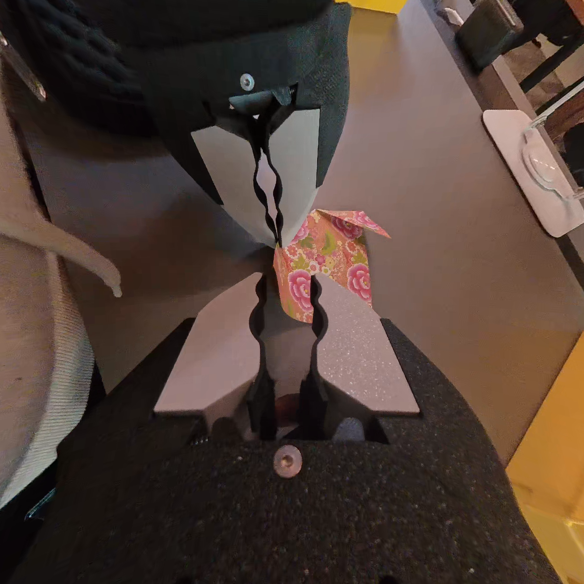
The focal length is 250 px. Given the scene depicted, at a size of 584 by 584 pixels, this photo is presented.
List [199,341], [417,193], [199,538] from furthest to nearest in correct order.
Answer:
[417,193], [199,341], [199,538]

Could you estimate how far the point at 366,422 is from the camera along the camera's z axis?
6.3 cm

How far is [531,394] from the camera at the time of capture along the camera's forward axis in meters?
0.26

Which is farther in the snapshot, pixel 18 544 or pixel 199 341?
pixel 18 544

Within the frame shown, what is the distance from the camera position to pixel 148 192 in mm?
171

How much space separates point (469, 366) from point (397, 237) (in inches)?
5.69

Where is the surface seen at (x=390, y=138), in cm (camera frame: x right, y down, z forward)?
(11.6, -18.1, 28.9)

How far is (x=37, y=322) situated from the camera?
10.9cm

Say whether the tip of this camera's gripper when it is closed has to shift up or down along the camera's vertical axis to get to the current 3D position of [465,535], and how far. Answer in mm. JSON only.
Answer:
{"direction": "down", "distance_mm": 49}

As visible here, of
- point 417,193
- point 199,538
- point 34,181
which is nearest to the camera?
point 199,538

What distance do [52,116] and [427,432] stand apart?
0.26 metres

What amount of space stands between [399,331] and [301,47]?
11.5cm

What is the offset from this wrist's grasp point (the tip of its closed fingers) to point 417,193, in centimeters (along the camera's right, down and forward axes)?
(14.5, -10.4, 13.6)

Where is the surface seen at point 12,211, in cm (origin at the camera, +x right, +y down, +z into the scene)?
(-9.6, -2.7, 8.4)

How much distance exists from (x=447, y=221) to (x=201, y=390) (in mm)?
320

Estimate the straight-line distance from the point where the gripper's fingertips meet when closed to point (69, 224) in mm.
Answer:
137

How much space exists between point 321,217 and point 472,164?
0.28m

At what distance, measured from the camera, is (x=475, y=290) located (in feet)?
0.90

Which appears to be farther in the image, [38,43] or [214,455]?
[38,43]

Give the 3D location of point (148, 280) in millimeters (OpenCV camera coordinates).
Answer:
(-91, -7, 156)

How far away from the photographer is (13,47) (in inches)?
6.38

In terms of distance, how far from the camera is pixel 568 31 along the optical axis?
1.16m

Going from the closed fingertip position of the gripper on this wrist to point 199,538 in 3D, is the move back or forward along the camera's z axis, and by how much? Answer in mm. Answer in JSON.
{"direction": "back", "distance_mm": 104}

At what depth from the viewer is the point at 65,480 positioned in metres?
0.05

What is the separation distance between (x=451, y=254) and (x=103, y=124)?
1.090 feet

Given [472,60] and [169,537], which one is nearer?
[169,537]

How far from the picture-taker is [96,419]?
61 millimetres
